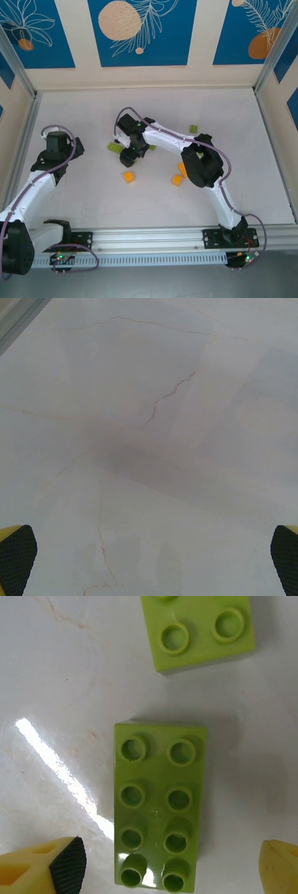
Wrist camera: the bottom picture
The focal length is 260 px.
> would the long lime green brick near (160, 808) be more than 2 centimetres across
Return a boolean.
true
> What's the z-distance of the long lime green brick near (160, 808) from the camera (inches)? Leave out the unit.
3.7
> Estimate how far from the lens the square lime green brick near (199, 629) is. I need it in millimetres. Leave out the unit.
80
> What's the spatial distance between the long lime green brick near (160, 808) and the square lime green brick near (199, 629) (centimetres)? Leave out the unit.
6.1
